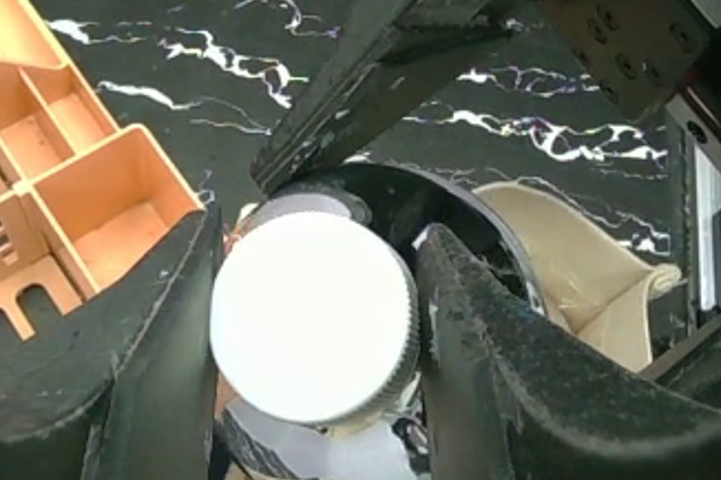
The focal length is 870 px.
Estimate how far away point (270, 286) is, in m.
0.12
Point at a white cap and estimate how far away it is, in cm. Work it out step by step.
Pixel: (315, 295)
Edges: (314, 213), (314, 423)
Span in pixels = 423 - 213 = 210 px
True span: about 2.9 cm
Depth = focal length * true span / span in pixels = 870 * 2.9 / 210 = 12.0 cm
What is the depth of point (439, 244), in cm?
13.1
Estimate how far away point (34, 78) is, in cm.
48.9
